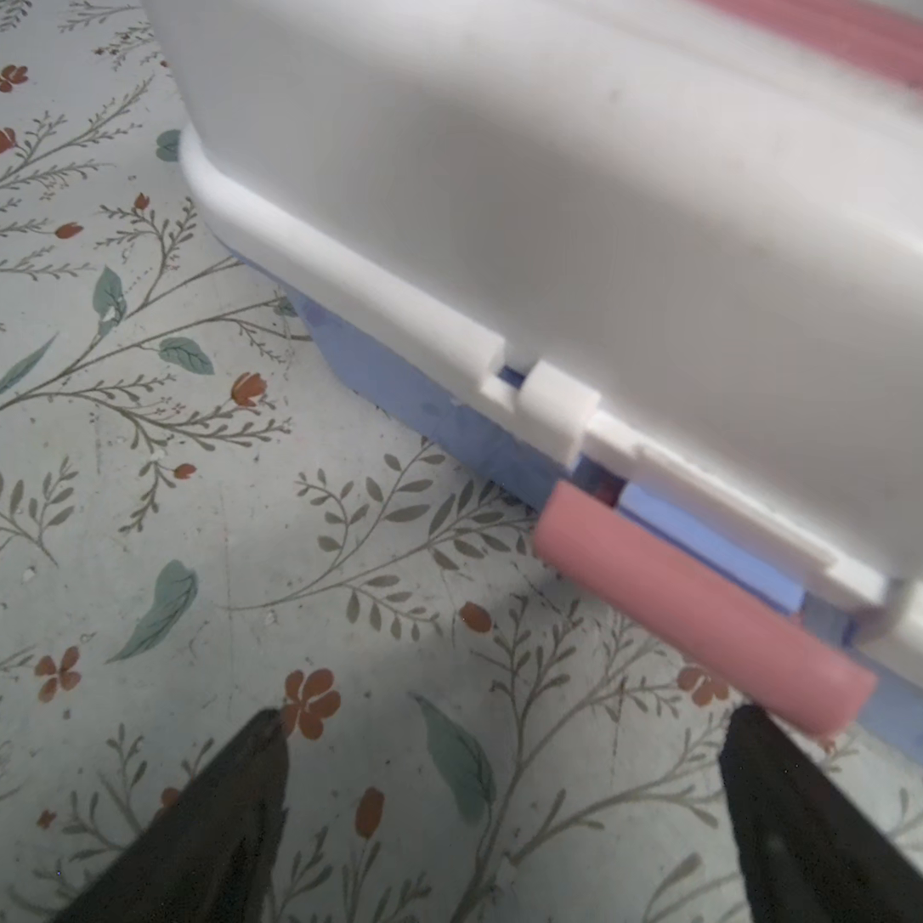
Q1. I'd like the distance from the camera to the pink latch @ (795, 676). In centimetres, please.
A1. 7.7

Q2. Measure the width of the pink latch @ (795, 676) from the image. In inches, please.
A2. 0.5

